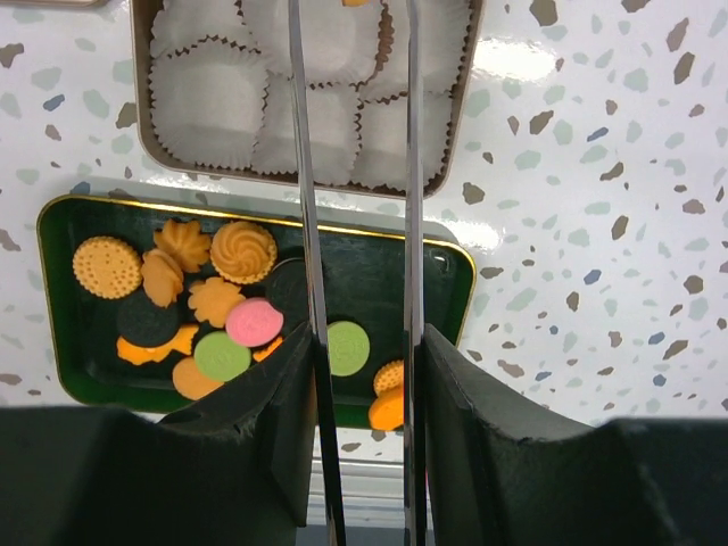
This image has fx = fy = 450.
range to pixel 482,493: 6.5cm.
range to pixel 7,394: 38.1cm.
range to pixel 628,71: 31.1cm.
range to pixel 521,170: 33.5cm.
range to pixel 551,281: 37.7cm.
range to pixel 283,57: 27.2cm.
